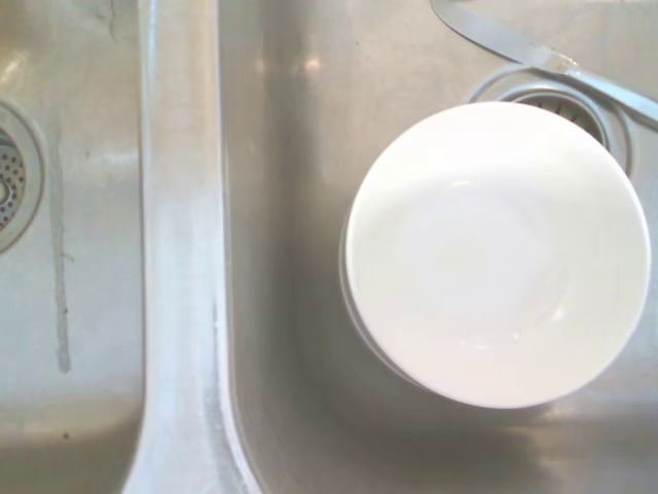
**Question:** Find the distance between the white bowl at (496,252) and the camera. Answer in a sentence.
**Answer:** In this image, the depth of the white bowl at (496,252) is roughly 323 millimetres.

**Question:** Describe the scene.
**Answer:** A metal sink with two basins is seen from above. The right basin holds round white dishware, with what looks like another piece stacked underneath, and a knife lies near the drain. The left basin has a perforated drain strainer and a dark streak on its surface.

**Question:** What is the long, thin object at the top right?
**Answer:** A metal table knife

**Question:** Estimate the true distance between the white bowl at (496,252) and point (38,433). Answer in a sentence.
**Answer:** In the real scene, the white bowl at (496,252) and point (38,433) are separated by 302 millimetres, point to point.

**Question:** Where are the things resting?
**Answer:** They are in a stainless steel double sink.

